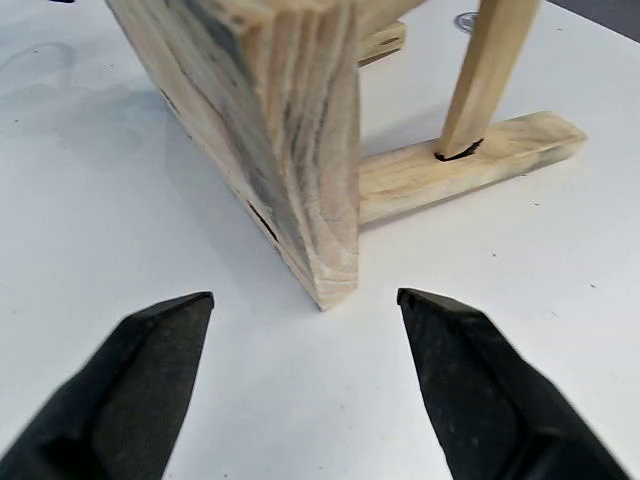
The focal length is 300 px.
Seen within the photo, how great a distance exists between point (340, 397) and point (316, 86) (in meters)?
0.129

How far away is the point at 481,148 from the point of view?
0.203 m

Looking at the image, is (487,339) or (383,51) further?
(383,51)

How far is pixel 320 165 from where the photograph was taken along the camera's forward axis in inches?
3.48

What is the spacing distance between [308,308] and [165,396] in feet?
0.336

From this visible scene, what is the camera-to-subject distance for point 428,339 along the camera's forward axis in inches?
3.23

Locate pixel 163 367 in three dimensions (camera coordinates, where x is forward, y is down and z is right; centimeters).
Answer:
(7.2, 2.5, -3.6)

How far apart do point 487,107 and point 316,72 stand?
156mm

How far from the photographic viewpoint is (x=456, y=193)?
201 millimetres

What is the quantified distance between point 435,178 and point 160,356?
0.178m

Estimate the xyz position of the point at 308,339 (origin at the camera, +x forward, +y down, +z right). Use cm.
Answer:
(16.0, 4.1, -0.5)

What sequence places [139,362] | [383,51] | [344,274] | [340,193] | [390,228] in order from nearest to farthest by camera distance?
[139,362]
[340,193]
[344,274]
[390,228]
[383,51]

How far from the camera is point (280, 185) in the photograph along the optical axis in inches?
3.55

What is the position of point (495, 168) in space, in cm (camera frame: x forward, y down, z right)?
(19.7, -6.1, 11.6)

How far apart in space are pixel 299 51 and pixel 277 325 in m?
0.130

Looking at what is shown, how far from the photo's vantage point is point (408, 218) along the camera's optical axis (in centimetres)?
20.3

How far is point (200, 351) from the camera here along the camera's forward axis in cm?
9.4

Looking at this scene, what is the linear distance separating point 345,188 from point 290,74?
0.045m

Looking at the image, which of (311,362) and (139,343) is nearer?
(139,343)

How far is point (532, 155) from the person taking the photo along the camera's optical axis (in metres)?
0.202

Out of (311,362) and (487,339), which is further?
(311,362)

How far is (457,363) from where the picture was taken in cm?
6.8

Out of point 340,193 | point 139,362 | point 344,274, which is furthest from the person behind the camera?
point 344,274
